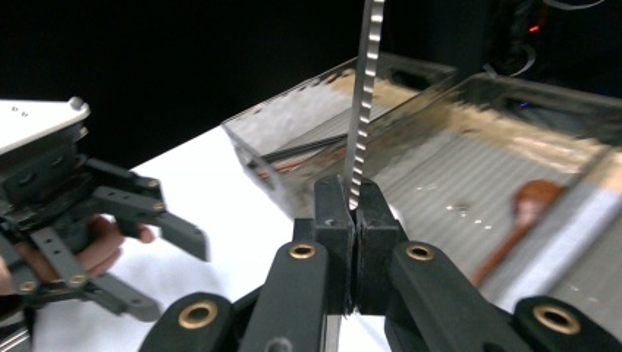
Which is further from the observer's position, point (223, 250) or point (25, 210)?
point (223, 250)

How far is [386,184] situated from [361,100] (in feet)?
0.968

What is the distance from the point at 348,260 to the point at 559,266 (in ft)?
0.864

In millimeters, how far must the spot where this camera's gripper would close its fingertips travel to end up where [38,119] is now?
175

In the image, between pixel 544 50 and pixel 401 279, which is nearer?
pixel 401 279

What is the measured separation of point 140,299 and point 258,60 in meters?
0.725

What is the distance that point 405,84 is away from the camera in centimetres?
47.0

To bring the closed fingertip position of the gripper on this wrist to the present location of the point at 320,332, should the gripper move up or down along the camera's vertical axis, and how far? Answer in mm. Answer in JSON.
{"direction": "down", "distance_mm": 17}

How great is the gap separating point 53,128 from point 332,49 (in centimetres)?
90.7

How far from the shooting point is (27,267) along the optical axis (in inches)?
7.21

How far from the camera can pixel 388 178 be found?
1.202ft

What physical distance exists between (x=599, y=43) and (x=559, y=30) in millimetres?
258

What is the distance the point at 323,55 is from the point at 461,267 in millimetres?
826

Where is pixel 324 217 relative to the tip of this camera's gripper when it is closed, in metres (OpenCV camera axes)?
(-0.005, 0.004, -0.033)

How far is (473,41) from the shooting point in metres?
1.219

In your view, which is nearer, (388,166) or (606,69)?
(388,166)

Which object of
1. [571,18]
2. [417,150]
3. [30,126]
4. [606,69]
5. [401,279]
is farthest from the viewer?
[571,18]

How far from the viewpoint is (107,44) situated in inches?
23.04

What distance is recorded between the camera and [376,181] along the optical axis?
0.364 metres

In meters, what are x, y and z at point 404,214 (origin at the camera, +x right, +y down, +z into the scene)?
(0.096, 0.040, 0.327)

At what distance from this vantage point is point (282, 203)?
0.349m

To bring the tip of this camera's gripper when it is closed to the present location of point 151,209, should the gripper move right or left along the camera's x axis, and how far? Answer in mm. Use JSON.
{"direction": "left", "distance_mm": 123}

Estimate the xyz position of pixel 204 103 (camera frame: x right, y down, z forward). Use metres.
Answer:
(-0.250, -0.171, 0.749)

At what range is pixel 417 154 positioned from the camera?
377 millimetres

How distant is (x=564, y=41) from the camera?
4.539ft

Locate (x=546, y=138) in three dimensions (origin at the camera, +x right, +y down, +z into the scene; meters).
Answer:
(0.254, -0.040, 0.341)

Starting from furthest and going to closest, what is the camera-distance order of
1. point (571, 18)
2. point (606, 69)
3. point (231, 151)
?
point (571, 18) → point (606, 69) → point (231, 151)
